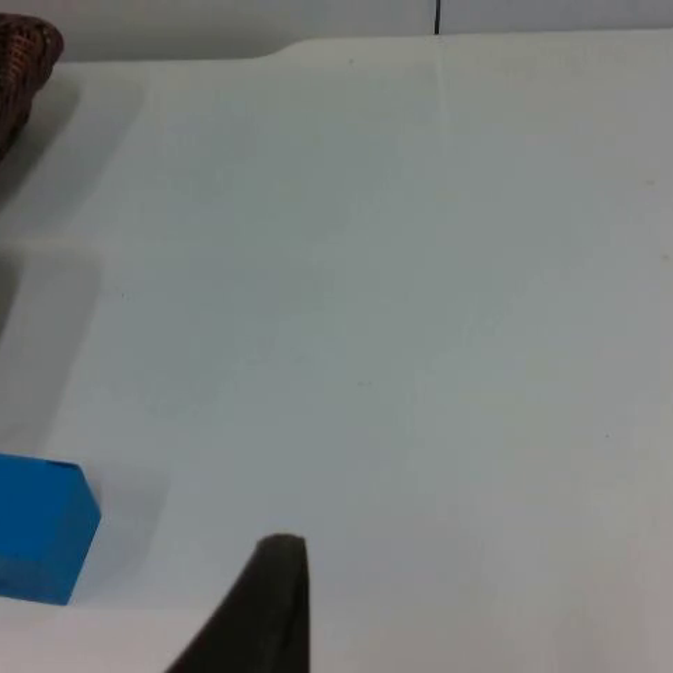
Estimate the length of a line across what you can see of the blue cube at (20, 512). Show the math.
Physical span ≈ 6.5 cm
Endpoints: (8, 596), (29, 459)
Span in pixels = √((29 − 8)² + (596 − 459)²) = 139 px
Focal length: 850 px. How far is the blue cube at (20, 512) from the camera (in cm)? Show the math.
Distance from the camera = focal length × physical span / span in pixels = 850 × 6.5 / 139 = 39.7 cm
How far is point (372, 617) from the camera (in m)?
0.400
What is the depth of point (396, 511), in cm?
43.6
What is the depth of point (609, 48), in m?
0.704
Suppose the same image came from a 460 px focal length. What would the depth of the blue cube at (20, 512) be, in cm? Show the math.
Distance from the camera = focal length × physical span / span in pixels = 460 × 6.5 / 139 = 21.5 cm
